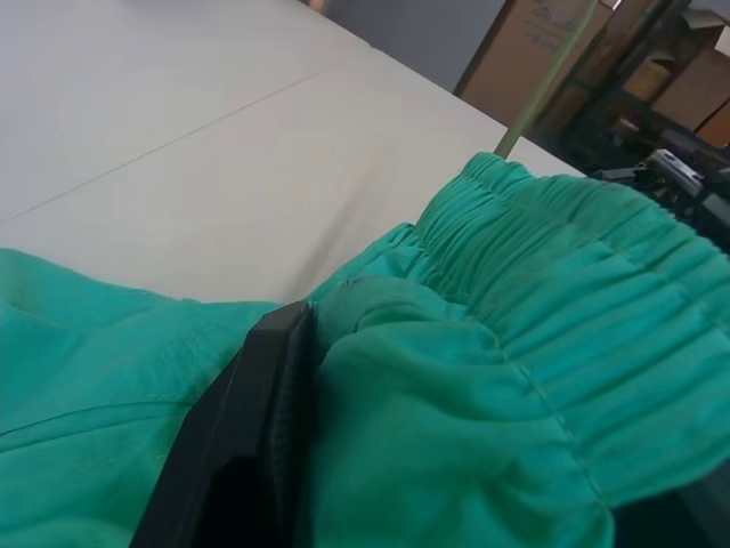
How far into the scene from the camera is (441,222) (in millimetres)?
121

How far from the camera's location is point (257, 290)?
0.230 meters

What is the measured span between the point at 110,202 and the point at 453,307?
216mm

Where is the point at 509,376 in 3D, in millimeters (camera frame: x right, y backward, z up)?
(20, -63, -14)

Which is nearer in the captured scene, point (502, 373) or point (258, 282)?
point (502, 373)

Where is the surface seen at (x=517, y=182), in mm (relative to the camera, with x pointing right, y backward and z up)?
(39, -113, 24)

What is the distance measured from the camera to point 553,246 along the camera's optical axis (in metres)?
0.076

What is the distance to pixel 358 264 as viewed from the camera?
0.415 ft

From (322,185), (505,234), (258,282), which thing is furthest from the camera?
(322,185)

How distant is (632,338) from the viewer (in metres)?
0.060

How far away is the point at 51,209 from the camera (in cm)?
21.2

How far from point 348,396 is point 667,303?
4.8cm

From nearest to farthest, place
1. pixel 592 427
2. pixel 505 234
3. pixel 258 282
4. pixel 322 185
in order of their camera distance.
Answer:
1. pixel 592 427
2. pixel 505 234
3. pixel 258 282
4. pixel 322 185

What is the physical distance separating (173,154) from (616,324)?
0.281m

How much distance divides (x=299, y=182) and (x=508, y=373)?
278 mm

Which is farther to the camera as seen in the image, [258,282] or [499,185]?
[258,282]

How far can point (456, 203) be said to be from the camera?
122 millimetres

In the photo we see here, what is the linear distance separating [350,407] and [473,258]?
46 millimetres

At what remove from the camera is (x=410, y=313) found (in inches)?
2.96

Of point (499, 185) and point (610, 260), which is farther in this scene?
point (499, 185)

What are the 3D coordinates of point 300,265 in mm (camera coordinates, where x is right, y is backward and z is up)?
(-37, -261, 7)

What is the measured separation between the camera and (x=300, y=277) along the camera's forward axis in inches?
9.99

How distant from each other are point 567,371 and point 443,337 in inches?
0.70
